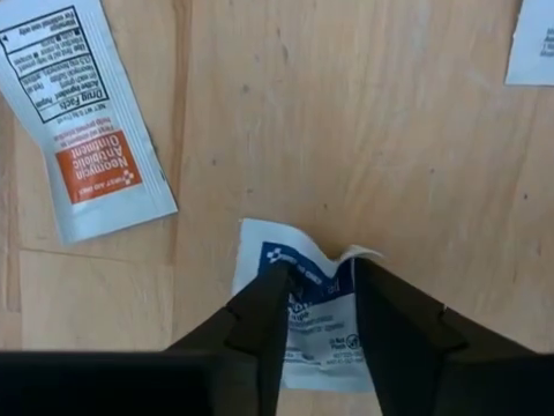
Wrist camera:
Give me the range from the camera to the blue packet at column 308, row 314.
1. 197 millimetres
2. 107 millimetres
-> 2
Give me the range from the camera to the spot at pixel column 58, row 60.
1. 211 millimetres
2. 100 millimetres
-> 2
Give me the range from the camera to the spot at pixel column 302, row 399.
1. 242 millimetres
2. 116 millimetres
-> 2
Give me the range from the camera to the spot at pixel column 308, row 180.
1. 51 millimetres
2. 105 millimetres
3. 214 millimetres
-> 2
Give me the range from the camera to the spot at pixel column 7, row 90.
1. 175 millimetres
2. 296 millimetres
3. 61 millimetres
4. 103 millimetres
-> 4
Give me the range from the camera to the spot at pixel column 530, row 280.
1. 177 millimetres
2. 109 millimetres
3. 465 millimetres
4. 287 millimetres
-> 2
